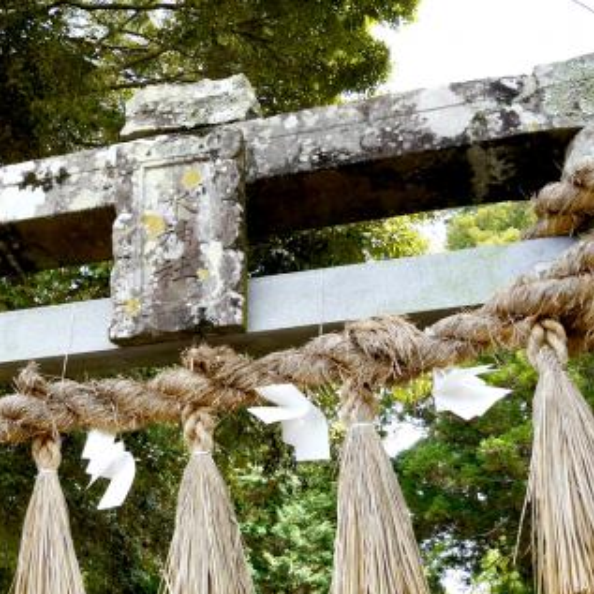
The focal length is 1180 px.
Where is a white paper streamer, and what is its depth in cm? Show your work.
Pixel: (109, 467)
Opposite edges: (98, 430), (120, 504)
Apparent span = √((120 − 98)² + (504 − 430)²) = 77 px
True span ≈ 23.5 cm
Depth = focal length × true span / apparent span = 1180 × 23.5 / 77 = 360.1 cm
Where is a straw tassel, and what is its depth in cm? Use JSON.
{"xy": [579, 497], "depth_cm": 301.4}
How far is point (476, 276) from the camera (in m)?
3.539
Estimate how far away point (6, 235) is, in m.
4.141
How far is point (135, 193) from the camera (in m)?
3.902
